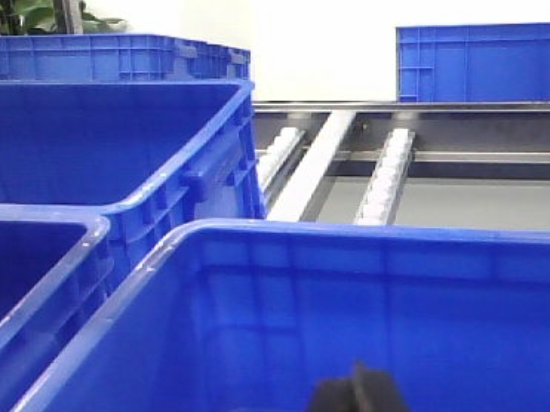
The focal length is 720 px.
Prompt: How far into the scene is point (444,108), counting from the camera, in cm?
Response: Somewhere near 100.6 centimetres.

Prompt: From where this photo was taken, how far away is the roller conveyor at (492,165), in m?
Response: That's 0.987 metres.

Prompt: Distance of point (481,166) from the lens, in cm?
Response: Roughly 99.4 centimetres from the viewpoint.

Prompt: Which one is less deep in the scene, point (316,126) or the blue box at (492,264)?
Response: The blue box at (492,264) sits closer.

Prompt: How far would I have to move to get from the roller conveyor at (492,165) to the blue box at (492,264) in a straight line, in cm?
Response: 59.0 centimetres

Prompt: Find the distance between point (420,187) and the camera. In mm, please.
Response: I'd say 996 millimetres.

